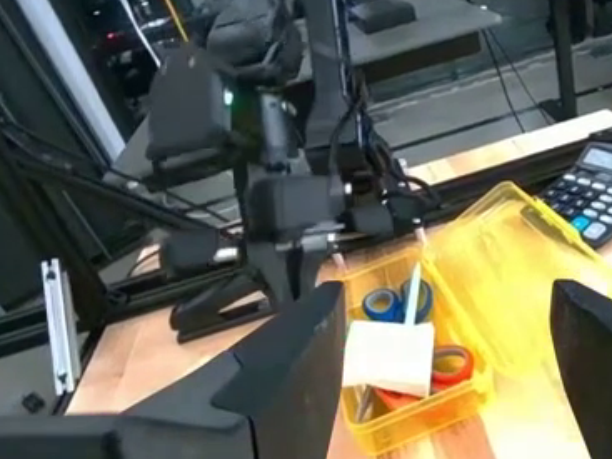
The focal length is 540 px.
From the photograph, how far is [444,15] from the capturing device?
1049 mm

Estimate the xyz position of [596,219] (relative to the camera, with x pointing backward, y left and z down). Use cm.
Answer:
(-53.8, -31.3, -1.0)

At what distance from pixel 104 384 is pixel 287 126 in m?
0.372

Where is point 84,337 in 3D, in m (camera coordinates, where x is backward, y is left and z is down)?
(-0.728, 0.267, 0.133)

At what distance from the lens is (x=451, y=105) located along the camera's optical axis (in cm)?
333.1

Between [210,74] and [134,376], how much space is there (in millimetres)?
372

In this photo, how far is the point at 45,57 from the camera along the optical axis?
3125mm

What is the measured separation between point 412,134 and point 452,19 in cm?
215.5

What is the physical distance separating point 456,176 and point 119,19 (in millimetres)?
3284

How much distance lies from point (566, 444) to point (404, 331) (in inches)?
6.26

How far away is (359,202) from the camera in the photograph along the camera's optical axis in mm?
661

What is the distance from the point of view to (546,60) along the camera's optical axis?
340.2 cm

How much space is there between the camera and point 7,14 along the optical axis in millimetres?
2949

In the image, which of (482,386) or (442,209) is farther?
(442,209)

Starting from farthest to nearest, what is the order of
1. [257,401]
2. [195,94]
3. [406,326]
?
[406,326] → [195,94] → [257,401]

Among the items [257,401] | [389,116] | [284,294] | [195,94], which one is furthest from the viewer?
[389,116]

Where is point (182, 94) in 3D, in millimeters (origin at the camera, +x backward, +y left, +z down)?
(-388, 82, -93)

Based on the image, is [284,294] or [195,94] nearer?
[195,94]

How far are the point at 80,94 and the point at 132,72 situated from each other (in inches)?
17.04

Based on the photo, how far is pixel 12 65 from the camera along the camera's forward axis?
2928 millimetres

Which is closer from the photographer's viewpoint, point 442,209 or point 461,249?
point 461,249

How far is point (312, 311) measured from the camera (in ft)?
0.302

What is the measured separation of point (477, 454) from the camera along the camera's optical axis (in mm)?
388
